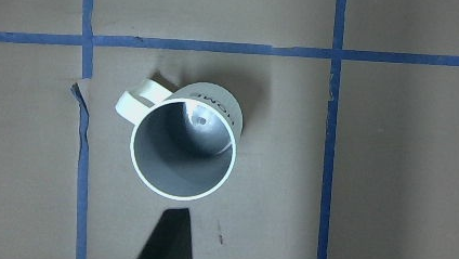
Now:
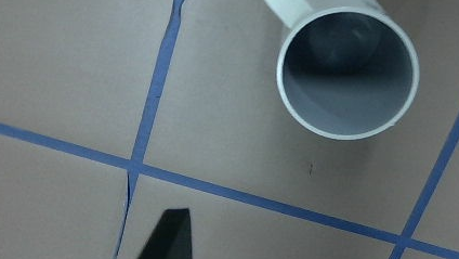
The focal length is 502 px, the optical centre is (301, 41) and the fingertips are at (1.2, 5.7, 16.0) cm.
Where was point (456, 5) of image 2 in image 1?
[290, 77]
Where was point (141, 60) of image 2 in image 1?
[65, 183]
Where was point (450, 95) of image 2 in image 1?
[312, 148]
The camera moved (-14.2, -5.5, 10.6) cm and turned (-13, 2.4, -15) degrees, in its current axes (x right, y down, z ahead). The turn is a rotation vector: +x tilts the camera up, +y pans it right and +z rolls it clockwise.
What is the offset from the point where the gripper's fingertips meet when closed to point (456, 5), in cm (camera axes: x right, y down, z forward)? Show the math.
In image 1: (290, 77)
Lens distortion: small
Corrected for the turn = (290, 77) rotated by (13, -2.4, 15) degrees = (275, -43)
Shift in x = 275 − 456 = -181 px
Pixels from centre = 275 − 301 = -26 px
Depth = (focal length × move right − pixels from centre × move ahead) / shift = (502 × (-14.2) − (-26) × 10.6) / (-181) = (-7128.4 − (-275.6)) / (-181) = -6852.8 / (-181) = 37.9 cm
Right of the camera = (x − centre x) × depth / focal length = (456 − 301) × 37.9 / 502 = 11.7 cm
Down from the camera = (y − centre y) × depth / focal length = (5 − 41) × 37.9 / 502 = -2.7 cm
From the fingertips = (right, down, depth) − fingertips = (11.7, -2.7, 37.9) − (1.2, 5.7, 16.0) = (10.5, -8.4, 21.9) cm
Would the fingertips close on that exact spot? no
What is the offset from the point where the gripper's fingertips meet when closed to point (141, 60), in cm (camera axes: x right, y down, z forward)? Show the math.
In image 1: (65, 183)
Lens distortion: small
Corrected for the turn = (65, 183) rotated by (13, -2.4, 15) degrees = (31, 1)
Shift in x = 31 − 141 = -110 px
Pixels from centre = 31 − 301 = -270 px
Depth = (focal length × move right − pixels from centre × move ahead) / shift = (502 × (-14.2) − (-270) × 10.6) / (-110) = (-7128.4 − (-2862)) / (-110) = -4266.4 / (-110) = 38.8 cm
Right of the camera = (x − centre x) × depth / focal length = (141 − 301) × 38.8 / 502 = -12.4 cm
Down from the camera = (y − centre y) × depth / focal length = (60 − 41) × 38.8 / 502 = 1.5 cm
From the fingertips = (right, down, depth) − fingertips = (-12.4, 1.5, 38.8) − (1.2, 5.7, 16.0) = (-13.6, -4.2, 22.8) cm
Would the fingertips close on that exact spot? no
